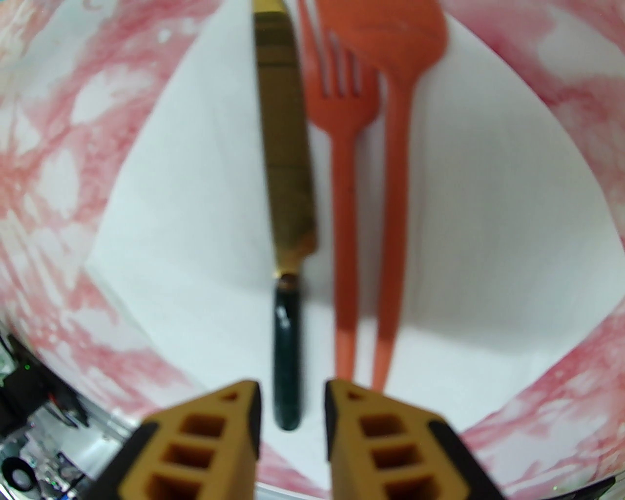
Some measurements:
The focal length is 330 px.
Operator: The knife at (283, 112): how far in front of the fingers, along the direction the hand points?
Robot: 48 mm
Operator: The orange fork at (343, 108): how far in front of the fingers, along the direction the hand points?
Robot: 43 mm
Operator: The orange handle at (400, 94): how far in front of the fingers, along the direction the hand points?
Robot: 31 mm
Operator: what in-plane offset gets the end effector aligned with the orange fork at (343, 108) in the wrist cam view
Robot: right by 13 mm, then up by 76 mm
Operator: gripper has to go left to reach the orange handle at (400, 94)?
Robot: no
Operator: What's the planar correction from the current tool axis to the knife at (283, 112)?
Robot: left by 5 mm, then up by 74 mm
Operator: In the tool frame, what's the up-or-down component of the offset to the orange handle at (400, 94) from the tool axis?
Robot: up by 82 mm
